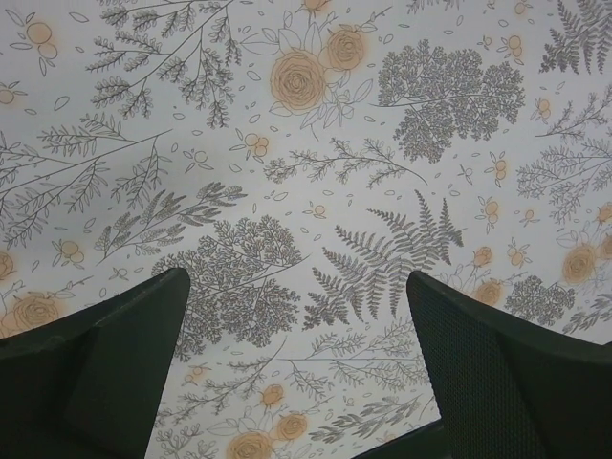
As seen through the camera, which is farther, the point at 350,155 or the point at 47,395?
the point at 350,155

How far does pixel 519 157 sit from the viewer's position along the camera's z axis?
1.042ft

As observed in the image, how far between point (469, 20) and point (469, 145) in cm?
9.2

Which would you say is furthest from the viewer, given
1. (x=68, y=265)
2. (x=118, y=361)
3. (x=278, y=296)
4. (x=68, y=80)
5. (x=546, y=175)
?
(x=546, y=175)

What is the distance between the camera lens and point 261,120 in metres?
0.26

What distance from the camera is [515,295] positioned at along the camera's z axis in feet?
1.16

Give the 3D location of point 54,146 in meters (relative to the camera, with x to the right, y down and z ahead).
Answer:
(-0.152, -0.054, 0.232)

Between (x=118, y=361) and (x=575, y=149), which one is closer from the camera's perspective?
(x=118, y=361)

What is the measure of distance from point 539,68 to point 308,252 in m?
0.24

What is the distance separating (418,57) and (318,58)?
0.08 metres

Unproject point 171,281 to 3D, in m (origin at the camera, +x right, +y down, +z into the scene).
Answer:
(-0.045, 0.017, 0.132)

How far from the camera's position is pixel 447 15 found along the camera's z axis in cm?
27.3

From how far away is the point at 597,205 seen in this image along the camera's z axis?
0.35m

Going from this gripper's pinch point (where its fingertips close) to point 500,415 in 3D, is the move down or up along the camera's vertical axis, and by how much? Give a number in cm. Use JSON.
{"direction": "down", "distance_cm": 2.2}

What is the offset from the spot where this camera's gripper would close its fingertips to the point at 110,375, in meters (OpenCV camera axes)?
(-0.045, 0.017, -0.059)

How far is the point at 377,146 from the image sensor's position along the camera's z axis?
0.28 metres

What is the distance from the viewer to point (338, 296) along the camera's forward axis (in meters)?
0.31

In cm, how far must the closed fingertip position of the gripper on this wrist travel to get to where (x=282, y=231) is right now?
13.4

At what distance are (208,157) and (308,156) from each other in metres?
0.07

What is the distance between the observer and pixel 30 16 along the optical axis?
21.3 centimetres

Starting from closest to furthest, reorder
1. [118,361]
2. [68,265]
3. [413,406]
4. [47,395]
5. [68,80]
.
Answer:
[47,395] < [118,361] < [68,80] < [68,265] < [413,406]

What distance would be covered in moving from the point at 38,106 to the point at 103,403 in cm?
21.2

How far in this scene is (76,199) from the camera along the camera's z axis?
242 mm

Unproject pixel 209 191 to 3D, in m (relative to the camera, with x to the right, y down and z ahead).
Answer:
(-0.062, -0.029, 0.262)

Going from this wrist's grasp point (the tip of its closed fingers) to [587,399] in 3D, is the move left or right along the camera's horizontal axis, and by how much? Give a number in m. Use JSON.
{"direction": "right", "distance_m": 0.045}

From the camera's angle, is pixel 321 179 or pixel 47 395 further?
pixel 321 179

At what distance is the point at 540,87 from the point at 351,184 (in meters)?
0.18
